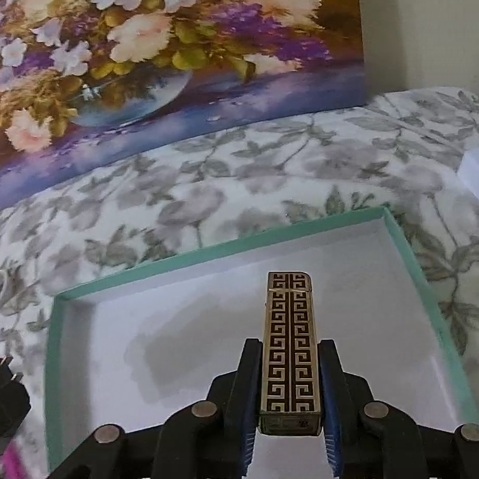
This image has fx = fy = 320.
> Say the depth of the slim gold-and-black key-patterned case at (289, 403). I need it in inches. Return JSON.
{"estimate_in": 3.5}
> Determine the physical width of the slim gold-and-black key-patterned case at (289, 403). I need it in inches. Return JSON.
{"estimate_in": 0.7}
